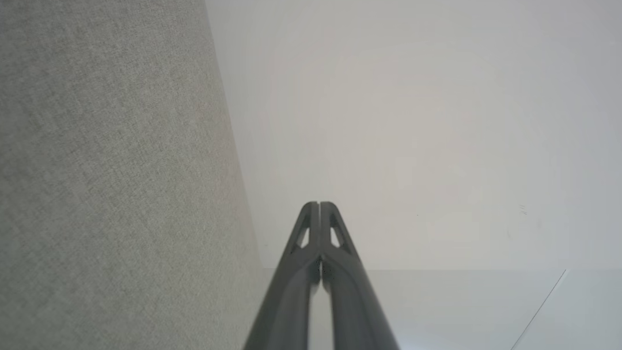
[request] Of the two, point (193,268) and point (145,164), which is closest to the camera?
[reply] point (145,164)
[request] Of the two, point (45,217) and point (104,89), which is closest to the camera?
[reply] point (45,217)
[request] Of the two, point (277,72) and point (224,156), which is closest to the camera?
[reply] point (224,156)
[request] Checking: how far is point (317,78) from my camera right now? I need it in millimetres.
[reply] 529
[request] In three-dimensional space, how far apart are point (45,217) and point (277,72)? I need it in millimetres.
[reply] 465
